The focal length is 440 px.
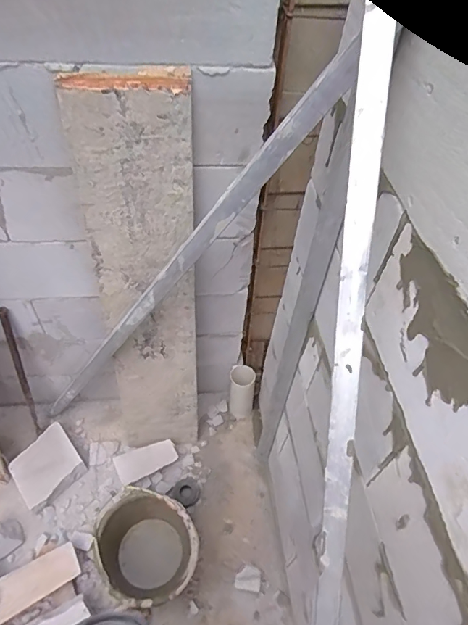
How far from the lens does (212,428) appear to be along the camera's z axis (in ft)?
5.156

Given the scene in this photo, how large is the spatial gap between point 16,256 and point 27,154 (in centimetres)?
29.6

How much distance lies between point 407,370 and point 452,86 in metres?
0.336

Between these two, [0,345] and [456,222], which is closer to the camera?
[456,222]

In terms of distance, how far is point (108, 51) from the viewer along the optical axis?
733 mm

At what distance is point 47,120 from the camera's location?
2.612 feet

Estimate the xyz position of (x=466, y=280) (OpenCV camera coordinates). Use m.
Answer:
(0.241, -0.033, 0.457)

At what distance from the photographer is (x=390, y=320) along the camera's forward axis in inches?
24.50

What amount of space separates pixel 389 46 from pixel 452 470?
469 mm

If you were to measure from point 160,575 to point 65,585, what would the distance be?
10.94 inches

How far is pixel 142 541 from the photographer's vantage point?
134.8 centimetres

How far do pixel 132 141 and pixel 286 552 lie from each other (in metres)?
1.174

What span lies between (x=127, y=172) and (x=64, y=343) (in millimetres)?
657

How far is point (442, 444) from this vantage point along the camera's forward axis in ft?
1.707

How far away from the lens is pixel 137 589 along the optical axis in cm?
128.6

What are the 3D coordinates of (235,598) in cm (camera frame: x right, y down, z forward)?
(0.5, 82.1, 126.6)

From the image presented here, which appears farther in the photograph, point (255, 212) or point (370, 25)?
point (255, 212)

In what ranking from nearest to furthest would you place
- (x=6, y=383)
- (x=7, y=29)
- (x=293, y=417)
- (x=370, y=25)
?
1. (x=370, y=25)
2. (x=7, y=29)
3. (x=293, y=417)
4. (x=6, y=383)

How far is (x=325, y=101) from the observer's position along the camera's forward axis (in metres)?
0.577

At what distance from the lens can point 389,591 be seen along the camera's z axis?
2.202 ft

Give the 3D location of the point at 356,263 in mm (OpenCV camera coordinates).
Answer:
(144, -58, 519)

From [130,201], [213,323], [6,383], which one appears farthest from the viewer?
[6,383]

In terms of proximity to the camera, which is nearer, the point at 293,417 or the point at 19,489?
the point at 293,417
